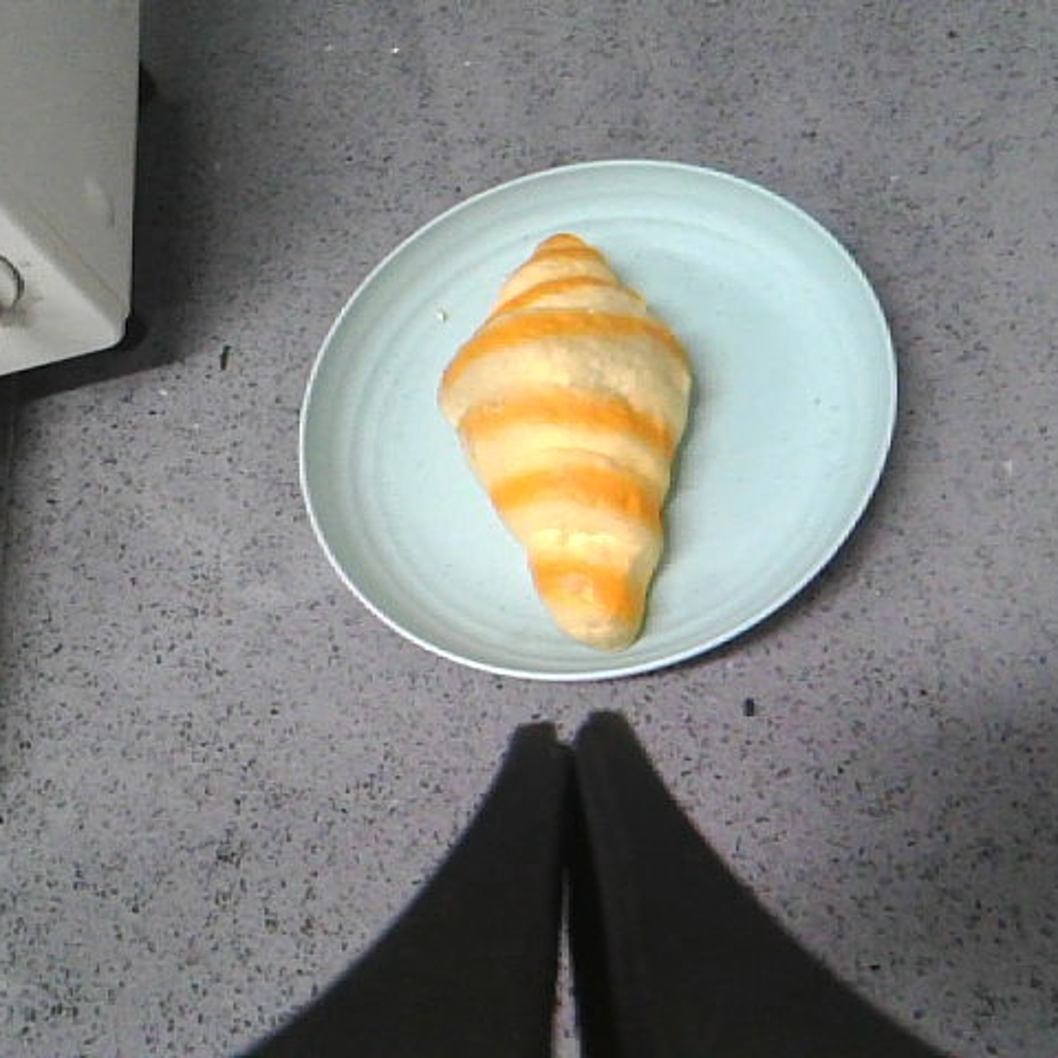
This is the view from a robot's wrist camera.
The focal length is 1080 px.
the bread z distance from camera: 33.2 cm
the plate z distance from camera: 38.3 cm
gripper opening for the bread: 7.3 cm
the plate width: 19.8 cm
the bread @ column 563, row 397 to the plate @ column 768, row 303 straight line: 9.6 cm
